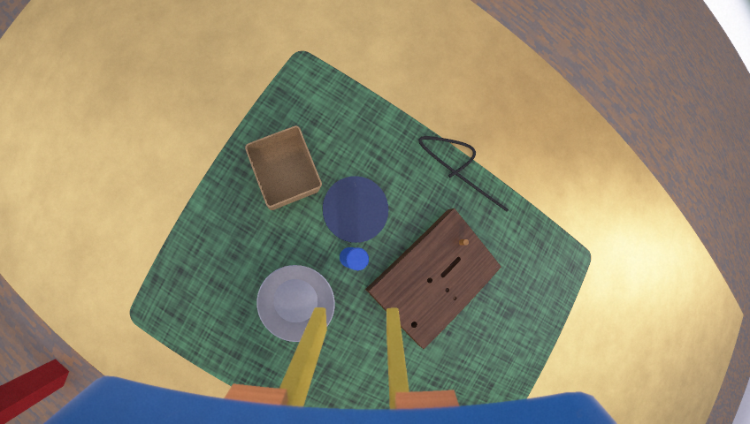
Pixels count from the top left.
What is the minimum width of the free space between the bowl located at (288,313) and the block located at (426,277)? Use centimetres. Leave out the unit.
4.5
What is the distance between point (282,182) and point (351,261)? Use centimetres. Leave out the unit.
14.1
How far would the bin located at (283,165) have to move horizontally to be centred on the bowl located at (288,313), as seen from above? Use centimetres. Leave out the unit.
16.7
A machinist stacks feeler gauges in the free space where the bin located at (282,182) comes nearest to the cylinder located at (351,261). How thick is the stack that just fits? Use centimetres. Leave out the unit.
8.1
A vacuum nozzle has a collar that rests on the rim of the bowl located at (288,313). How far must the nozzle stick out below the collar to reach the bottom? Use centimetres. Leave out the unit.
2.5
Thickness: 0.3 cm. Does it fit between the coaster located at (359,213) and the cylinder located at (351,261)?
yep
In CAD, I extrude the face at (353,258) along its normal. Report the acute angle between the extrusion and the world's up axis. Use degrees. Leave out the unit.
1
